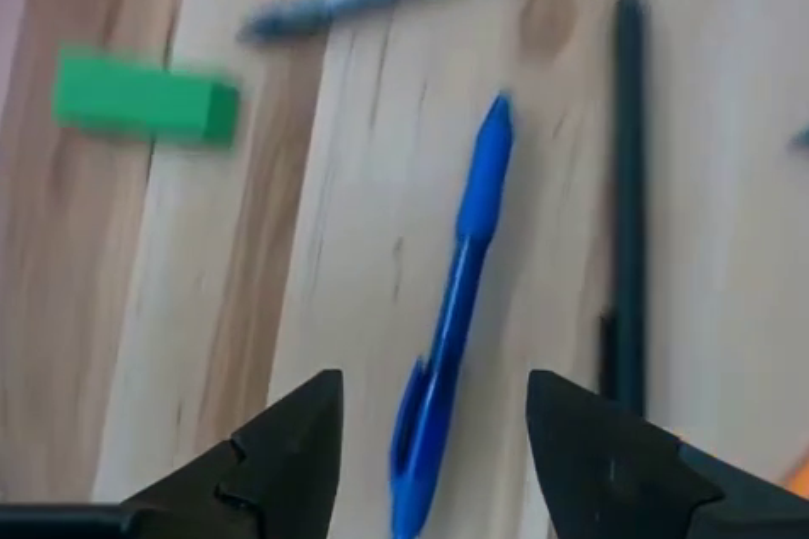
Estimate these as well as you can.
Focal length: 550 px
What is the distance that the fingertips are from the blue pen at (446,339)? Write numbers in words.
two inches
